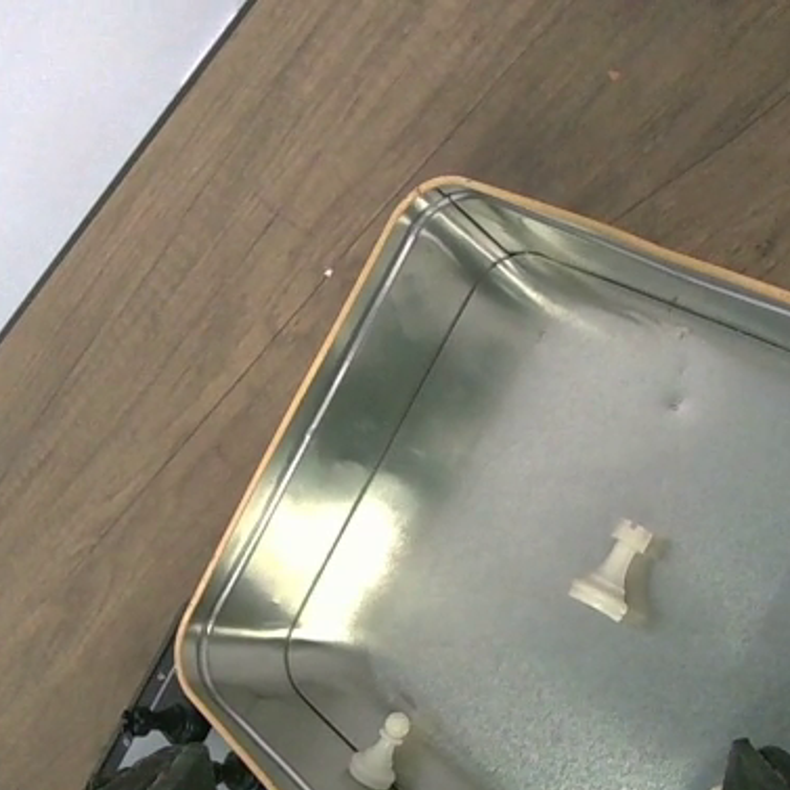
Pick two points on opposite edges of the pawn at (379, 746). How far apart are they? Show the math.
True size ≈ 2.5 cm
Edges: (367, 789), (389, 712)
Apparent size = √((389 − 367)² + (789 − 712)²) = 80 px
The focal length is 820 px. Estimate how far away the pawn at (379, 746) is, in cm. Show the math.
Distance = focal length × true size / apparent size = 820 × 2.5 / 80 = 25.6 cm
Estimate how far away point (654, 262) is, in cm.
21.2
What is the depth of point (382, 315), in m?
0.265
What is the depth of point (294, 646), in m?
0.308
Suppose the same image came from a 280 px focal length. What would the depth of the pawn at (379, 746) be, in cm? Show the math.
Distance = focal length × true size / apparent size = 280 × 2.5 / 80 = 8.8 cm
